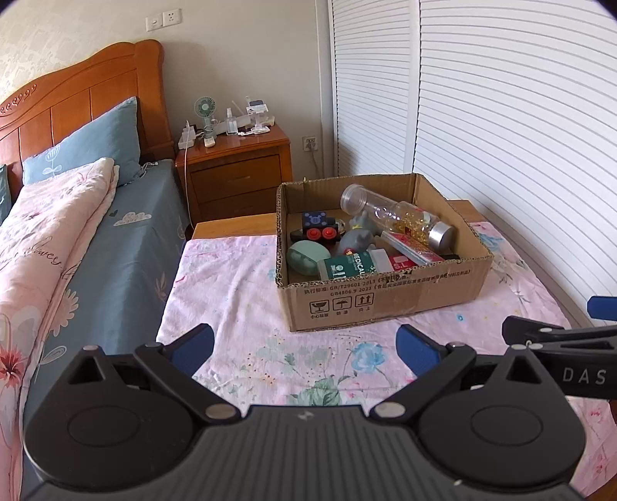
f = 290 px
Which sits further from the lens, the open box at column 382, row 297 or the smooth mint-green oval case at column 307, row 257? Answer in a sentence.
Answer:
In this photo, of the smooth mint-green oval case at column 307, row 257 and the open box at column 382, row 297, the more distant one is the smooth mint-green oval case.
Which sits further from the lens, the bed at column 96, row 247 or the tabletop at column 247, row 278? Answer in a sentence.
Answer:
In this photo, of the tabletop at column 247, row 278 and the bed at column 96, row 247, the more distant one is the bed.
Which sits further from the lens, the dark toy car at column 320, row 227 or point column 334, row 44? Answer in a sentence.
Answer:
In this photo, of point column 334, row 44 and the dark toy car at column 320, row 227, the more distant one is point column 334, row 44.
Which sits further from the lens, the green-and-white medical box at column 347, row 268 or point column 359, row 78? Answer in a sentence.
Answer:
In this photo, of point column 359, row 78 and the green-and-white medical box at column 347, row 268, the more distant one is point column 359, row 78.
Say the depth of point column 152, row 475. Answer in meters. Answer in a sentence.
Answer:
From the viewpoint of this photo, point column 152, row 475 is 0.036m away.
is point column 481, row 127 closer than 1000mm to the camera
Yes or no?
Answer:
yes
